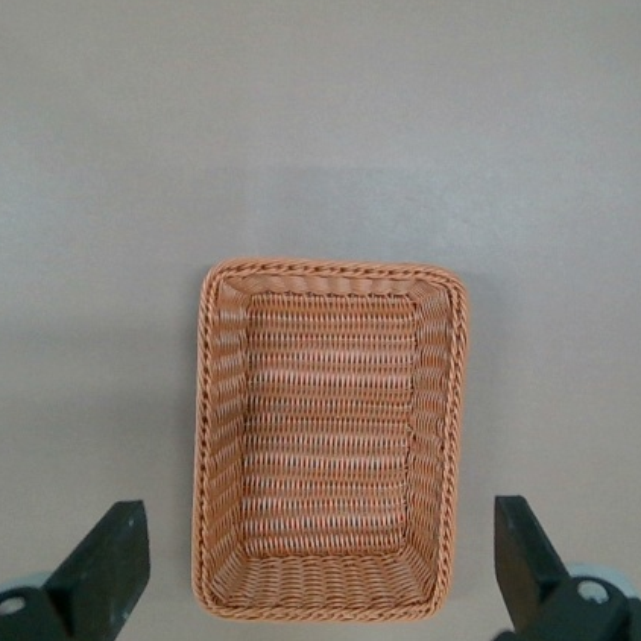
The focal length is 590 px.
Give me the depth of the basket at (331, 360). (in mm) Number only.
598
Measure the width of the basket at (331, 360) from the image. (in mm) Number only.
243
